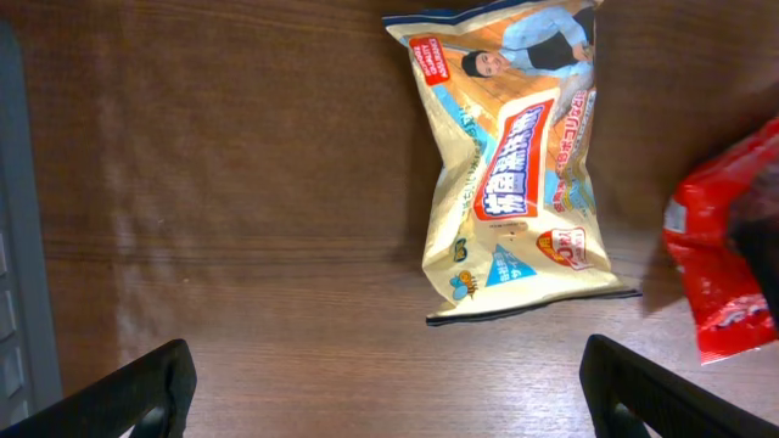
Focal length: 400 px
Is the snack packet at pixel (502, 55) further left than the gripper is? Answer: no
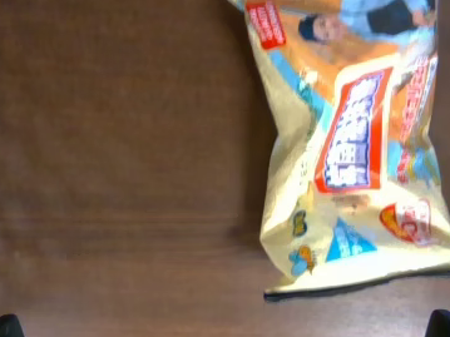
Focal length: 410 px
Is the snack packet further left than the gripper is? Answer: no
